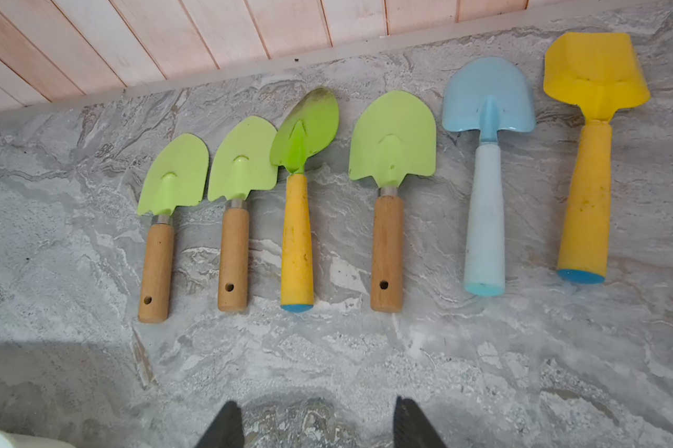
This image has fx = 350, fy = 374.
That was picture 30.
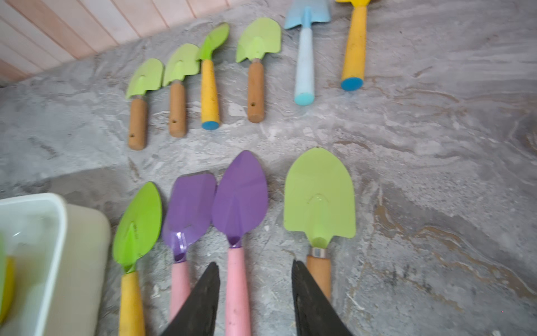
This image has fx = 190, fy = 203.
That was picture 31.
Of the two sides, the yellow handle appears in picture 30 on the right.
